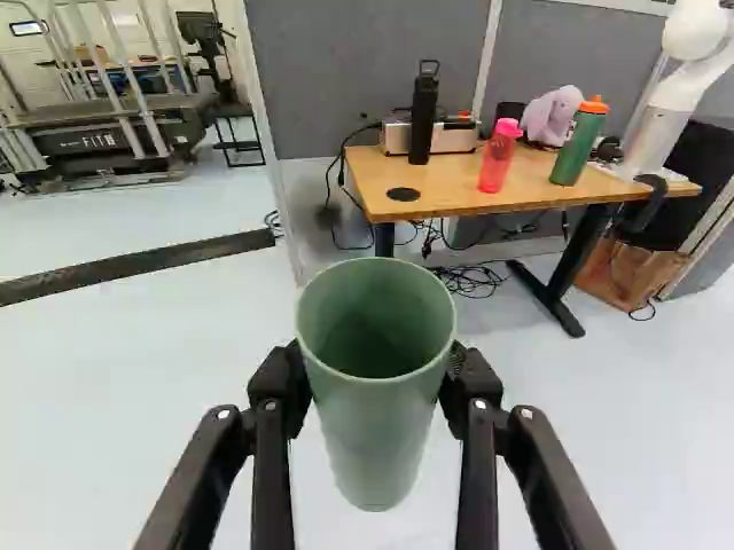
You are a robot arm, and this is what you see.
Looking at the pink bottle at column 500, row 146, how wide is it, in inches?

Close to 2.7 in.

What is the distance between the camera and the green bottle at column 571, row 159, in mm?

About 746 mm.

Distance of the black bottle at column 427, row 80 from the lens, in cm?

It's roughly 78.2 cm from the lens.

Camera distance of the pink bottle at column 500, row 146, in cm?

It's about 67.0 cm away.

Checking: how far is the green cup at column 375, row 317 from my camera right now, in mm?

Roughly 171 mm.

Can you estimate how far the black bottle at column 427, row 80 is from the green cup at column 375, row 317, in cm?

I get 87.7 cm.

